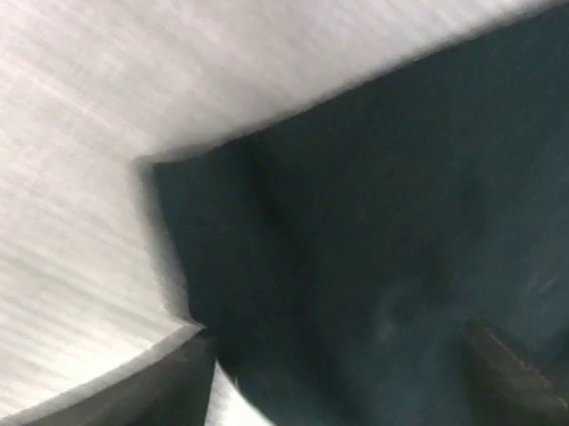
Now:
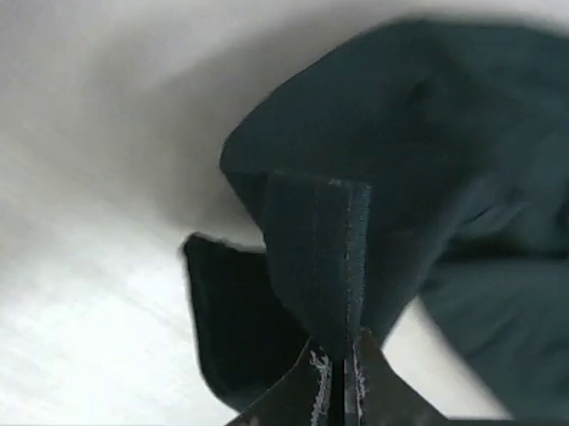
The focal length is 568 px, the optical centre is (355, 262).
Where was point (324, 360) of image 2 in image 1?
on the gripper
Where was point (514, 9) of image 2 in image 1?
out of view
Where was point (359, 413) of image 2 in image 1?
on the gripper
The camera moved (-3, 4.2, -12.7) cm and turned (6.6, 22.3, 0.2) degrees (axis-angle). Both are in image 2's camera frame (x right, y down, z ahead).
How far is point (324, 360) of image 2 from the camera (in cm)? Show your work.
Same point in image 1: it moves with the camera, so can't triangulate
Depth by eye ≈ 11.4 cm
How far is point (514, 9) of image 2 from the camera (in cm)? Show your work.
Same point in image 1: out of view, so can't triangulate
Depth by eye ≈ 29.7 cm
